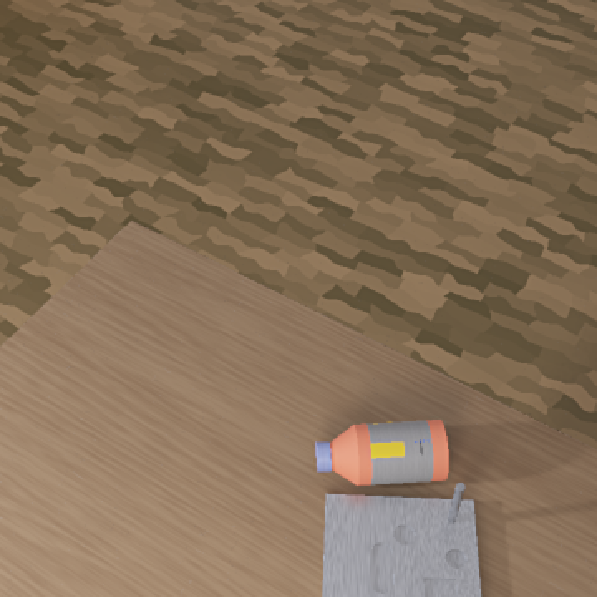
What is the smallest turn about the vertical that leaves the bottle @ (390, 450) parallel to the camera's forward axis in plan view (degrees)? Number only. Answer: 86
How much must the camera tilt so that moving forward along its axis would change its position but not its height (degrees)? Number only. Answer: 50
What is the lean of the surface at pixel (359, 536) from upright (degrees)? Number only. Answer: 90
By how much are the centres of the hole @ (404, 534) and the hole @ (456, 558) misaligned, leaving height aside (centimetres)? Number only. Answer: 5
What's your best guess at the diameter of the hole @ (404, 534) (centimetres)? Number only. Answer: 2
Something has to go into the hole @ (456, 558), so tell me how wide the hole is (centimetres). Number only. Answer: 2
